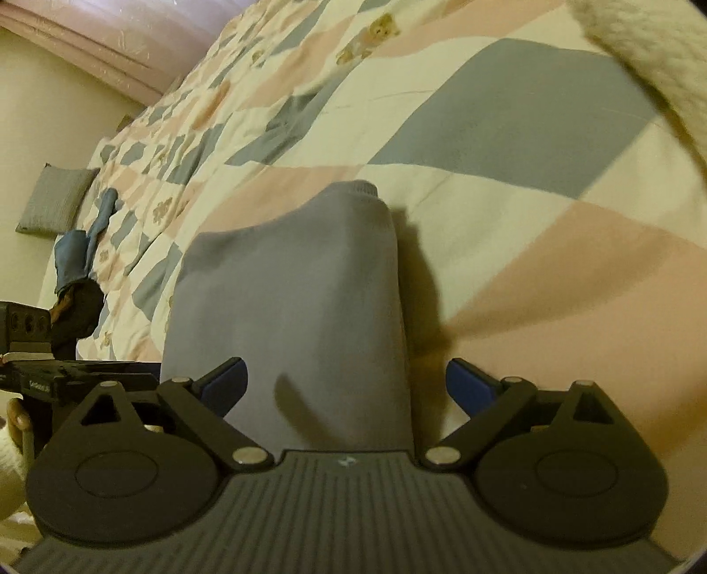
In this photo, of pixel x=102, y=273 and pixel x=492, y=304, the more distant one is pixel x=102, y=273.
The z-distance from the camera to pixel x=587, y=74 is 4.9 in.
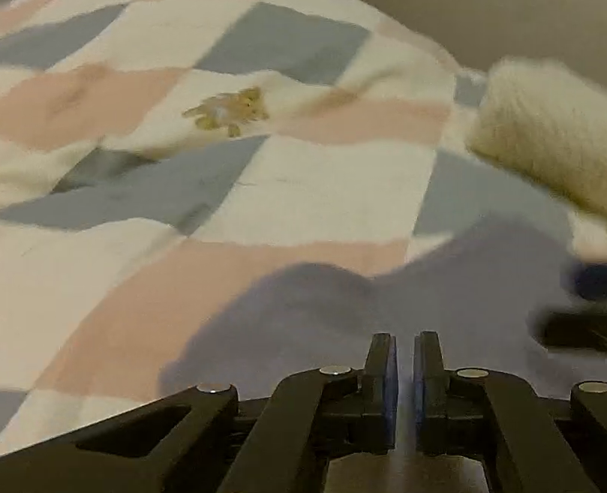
In this photo, of pixel x=440, y=174 and pixel x=226, y=53, the more distant one is pixel x=226, y=53.
The z-distance from the camera to pixel x=361, y=178 is 15.5 in.
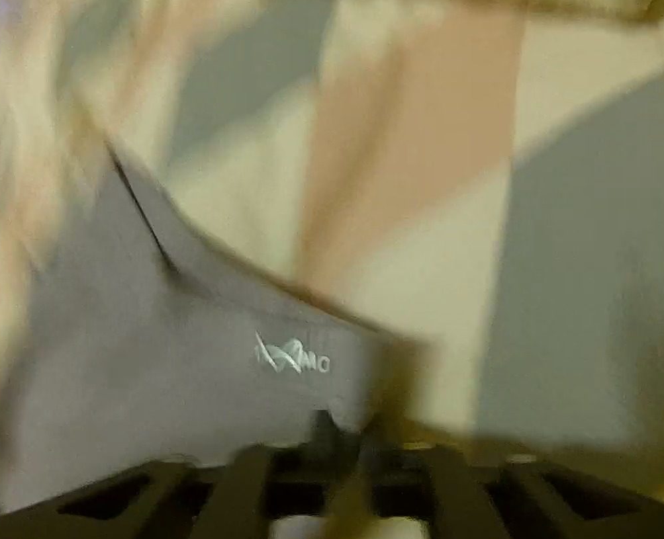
In this photo, of pixel x=586, y=252 and pixel x=422, y=22, the more distant one is pixel x=422, y=22.
The z-distance from the camera to pixel x=468, y=268 is 6.0 in.
